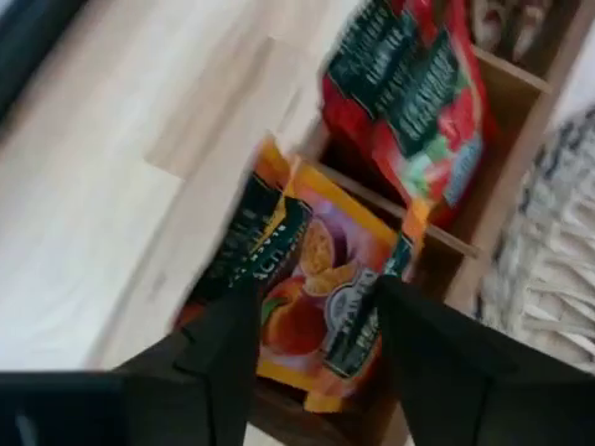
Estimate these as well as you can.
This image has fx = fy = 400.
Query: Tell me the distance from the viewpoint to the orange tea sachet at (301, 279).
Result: It's 0.12 metres away.
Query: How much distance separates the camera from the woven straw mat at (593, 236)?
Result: The woven straw mat at (593, 236) sits about 0.19 metres away.
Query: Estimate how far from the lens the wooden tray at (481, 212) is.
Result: The depth is 0.15 metres.
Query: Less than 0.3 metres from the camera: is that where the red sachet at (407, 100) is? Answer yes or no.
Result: Yes.
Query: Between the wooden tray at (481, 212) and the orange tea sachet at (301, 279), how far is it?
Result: I'd say 0.08 metres.
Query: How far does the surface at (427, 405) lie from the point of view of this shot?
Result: It's about 0.08 metres away.
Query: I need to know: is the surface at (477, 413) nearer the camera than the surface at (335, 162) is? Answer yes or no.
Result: Yes.
